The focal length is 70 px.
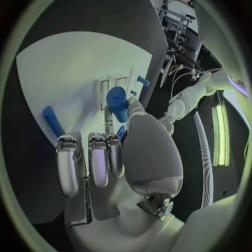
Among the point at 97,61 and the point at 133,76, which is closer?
the point at 97,61

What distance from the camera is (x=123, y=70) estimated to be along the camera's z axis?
0.157 metres

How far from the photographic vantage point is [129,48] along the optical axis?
0.130 metres

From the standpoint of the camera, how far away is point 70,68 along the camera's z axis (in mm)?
66

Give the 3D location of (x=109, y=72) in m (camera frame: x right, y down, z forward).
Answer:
(-0.030, -0.087, 0.129)

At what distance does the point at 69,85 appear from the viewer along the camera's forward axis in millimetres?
77

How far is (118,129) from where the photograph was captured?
0.343 meters

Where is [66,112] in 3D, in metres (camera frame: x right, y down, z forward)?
(-0.093, -0.018, 0.092)

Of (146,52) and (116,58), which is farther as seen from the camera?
(146,52)

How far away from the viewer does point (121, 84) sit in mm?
152

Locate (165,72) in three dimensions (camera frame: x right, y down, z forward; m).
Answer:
(0.915, -0.965, 1.271)

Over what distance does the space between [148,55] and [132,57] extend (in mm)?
118

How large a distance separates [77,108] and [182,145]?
6.088 feet

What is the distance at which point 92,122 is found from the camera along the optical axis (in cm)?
16.0

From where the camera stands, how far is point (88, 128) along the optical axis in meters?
0.157

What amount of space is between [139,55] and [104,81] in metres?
0.147

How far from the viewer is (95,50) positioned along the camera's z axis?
0.263ft

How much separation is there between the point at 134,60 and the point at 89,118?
174 mm

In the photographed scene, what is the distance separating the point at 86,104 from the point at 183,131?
205.4 cm

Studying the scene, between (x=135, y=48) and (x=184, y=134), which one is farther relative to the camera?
(x=184, y=134)

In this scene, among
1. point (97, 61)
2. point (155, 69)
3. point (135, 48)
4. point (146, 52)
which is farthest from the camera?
point (155, 69)

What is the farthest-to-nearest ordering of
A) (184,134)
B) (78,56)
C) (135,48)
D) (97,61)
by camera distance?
(184,134) > (135,48) > (97,61) > (78,56)

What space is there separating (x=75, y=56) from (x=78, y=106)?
0.067 metres
